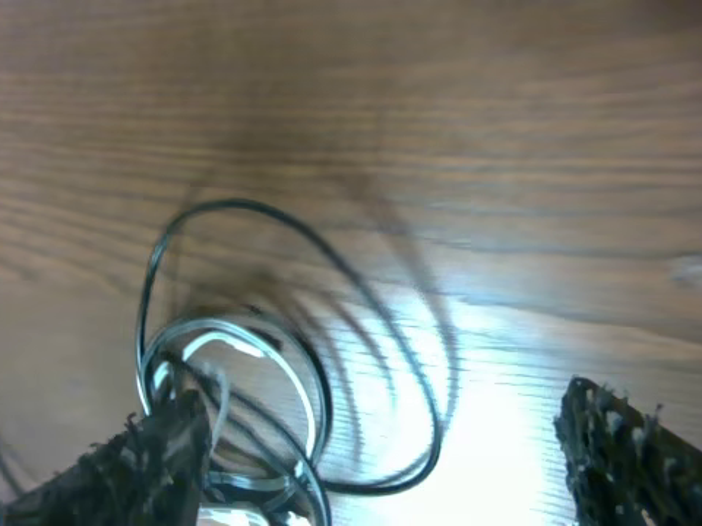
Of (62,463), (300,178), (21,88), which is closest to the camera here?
(300,178)

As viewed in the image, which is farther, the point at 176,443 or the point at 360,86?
the point at 360,86

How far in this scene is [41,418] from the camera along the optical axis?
37.1 cm

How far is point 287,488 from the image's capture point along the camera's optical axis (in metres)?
0.293

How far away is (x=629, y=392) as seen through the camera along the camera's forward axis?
0.673ft

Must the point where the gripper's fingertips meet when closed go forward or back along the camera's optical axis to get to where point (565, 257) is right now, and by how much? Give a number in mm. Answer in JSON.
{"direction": "forward", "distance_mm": 107}

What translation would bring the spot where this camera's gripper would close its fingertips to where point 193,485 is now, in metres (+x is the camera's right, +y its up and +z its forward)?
(-0.033, -0.006, -0.007)

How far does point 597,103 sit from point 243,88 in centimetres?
16.4

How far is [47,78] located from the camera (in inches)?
11.25

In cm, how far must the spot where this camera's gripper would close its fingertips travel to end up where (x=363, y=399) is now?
16.8

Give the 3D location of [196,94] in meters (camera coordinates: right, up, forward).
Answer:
(-0.080, 0.088, 0.251)

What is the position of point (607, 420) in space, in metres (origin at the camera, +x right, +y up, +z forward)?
(0.042, -0.026, 0.076)

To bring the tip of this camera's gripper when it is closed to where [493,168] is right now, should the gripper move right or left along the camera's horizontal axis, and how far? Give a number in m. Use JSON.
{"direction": "right", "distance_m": 0.058}

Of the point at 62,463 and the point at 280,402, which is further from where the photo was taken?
the point at 62,463

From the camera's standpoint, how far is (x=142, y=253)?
291mm

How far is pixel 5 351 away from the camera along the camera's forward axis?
1.202ft

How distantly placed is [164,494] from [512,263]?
0.171m

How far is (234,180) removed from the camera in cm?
25.5

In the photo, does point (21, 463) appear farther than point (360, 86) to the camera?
Yes

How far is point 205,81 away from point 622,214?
0.209 meters

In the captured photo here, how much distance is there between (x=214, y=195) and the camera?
0.262m

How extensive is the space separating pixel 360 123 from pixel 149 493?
18.2 centimetres

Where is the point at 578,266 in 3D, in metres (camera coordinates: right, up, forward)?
(0.099, -0.002, 0.201)

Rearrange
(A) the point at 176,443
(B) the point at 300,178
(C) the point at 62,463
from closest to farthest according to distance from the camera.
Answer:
(A) the point at 176,443 < (B) the point at 300,178 < (C) the point at 62,463

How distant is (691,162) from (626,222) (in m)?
0.032

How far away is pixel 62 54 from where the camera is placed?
27.7 cm

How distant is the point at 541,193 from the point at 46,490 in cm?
19.2
